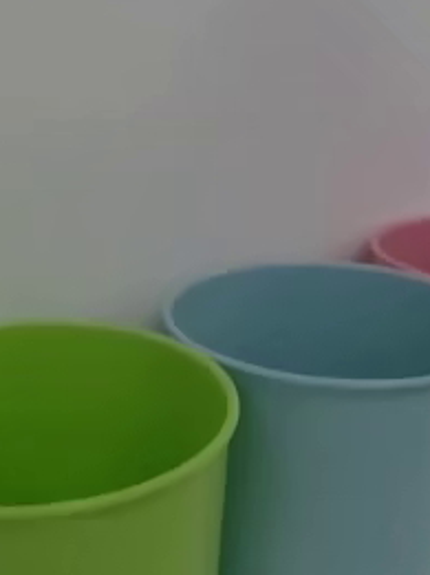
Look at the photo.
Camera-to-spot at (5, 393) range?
411mm.
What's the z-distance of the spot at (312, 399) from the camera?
368mm.
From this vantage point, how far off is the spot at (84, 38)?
415mm.
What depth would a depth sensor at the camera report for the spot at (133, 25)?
430mm.
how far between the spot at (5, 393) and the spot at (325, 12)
277mm.
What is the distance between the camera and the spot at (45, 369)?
415mm.
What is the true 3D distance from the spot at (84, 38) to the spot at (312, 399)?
198mm.
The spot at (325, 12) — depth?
508mm.
